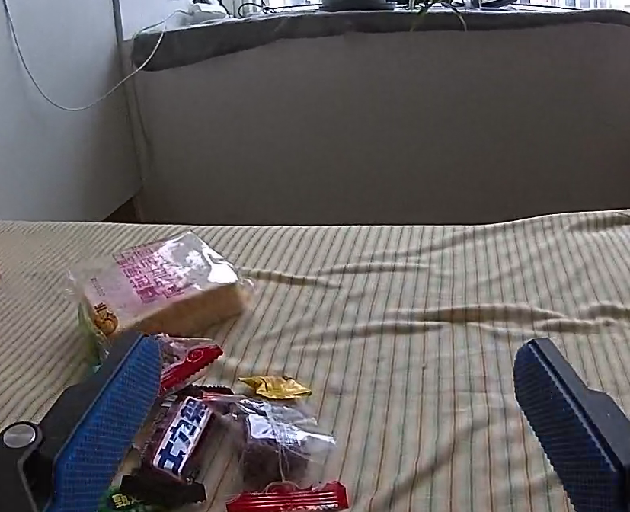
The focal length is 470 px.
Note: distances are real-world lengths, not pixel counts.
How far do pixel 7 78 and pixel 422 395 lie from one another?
678 mm

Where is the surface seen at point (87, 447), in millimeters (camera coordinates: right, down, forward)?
(-42, 36, 74)

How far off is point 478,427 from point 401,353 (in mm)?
73

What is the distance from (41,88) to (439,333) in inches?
27.00

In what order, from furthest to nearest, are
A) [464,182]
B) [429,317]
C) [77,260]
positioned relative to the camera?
[464,182]
[77,260]
[429,317]

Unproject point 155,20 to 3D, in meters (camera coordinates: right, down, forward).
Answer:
(-0.358, -0.509, 0.900)

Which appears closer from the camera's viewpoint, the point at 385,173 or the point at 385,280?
the point at 385,280

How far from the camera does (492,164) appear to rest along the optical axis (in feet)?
2.514

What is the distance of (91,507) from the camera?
2.80 inches

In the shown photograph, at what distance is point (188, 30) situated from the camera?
76.1cm

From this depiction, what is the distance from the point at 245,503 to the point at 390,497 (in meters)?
0.064

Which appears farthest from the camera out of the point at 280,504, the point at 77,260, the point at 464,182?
the point at 464,182

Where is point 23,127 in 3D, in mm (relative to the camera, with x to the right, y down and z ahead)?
(-448, -184, 597)

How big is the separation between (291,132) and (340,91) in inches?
4.62

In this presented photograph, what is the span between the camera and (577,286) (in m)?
0.312

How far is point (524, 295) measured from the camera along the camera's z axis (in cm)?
31.5

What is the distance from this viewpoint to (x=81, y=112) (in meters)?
0.730

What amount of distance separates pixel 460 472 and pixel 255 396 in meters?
0.106

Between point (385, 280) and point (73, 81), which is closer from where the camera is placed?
point (385, 280)

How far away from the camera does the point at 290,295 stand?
34.7 cm

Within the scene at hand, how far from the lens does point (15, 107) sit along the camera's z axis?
0.574m

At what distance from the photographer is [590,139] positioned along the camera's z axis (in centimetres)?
71.0

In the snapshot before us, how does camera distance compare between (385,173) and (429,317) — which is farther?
(385,173)
